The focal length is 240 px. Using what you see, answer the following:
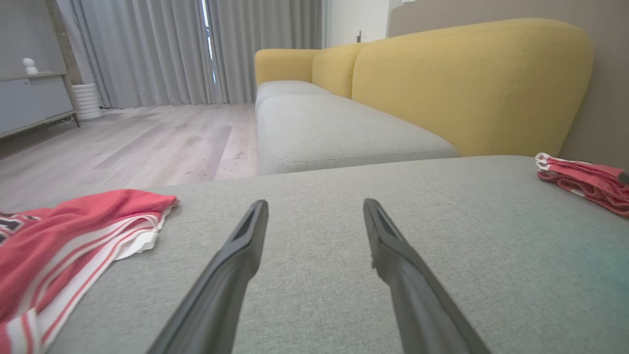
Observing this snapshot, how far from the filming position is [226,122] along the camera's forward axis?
2353mm

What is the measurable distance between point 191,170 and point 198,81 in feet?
8.104

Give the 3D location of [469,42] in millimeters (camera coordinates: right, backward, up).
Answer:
(465, -701, 437)

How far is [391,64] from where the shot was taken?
1.108m

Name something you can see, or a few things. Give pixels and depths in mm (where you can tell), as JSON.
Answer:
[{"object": "yellow backrest", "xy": [467, 83], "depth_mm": 703}, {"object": "garment", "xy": [584, 185]}]

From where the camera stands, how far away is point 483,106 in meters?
0.660

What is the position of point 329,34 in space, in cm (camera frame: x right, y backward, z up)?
(18.5, -293.2, 189.7)

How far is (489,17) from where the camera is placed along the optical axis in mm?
933

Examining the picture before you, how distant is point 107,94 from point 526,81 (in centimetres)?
415.4

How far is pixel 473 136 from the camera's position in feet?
2.300

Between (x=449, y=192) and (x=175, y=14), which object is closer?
(x=449, y=192)

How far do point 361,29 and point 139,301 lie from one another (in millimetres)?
2424

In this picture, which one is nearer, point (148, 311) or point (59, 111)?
point (148, 311)

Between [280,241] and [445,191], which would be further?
[445,191]

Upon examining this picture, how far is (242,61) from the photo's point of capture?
3223mm

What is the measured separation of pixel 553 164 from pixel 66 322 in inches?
24.20

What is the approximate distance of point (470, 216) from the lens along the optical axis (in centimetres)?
28.3

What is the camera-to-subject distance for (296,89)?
1.769 metres
